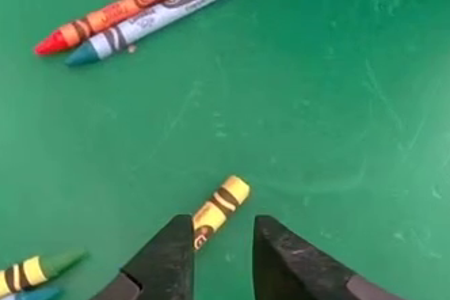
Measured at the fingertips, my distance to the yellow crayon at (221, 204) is 3 cm.
